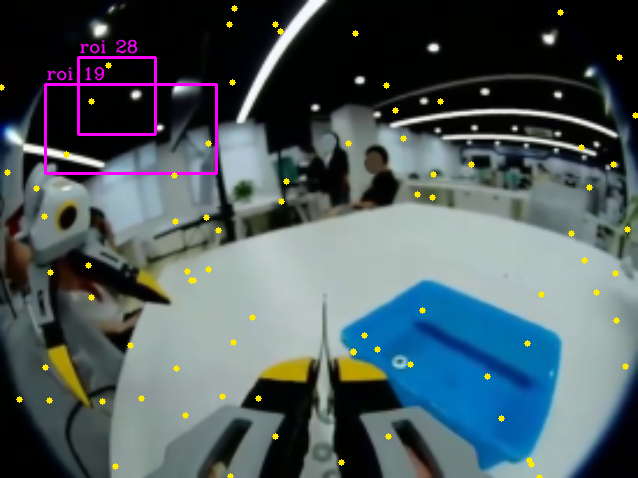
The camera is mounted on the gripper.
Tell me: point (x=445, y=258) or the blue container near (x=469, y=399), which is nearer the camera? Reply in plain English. The nearer one is the blue container near (x=469, y=399).
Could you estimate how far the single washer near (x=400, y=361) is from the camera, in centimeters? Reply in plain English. It's about 17.4 cm away.
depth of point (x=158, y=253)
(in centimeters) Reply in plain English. Estimated at 352.1 cm.
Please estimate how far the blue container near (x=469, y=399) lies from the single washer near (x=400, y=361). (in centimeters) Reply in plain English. It comes to 8.1 cm.
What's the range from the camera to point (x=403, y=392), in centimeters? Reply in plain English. Maybe 10.9 cm.
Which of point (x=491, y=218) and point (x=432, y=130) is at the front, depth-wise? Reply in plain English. Point (x=491, y=218) is in front.
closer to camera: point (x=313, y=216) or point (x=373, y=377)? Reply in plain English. Point (x=373, y=377) is closer to the camera.
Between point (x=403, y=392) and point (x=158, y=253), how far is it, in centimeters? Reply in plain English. Approximately 493.6 cm.
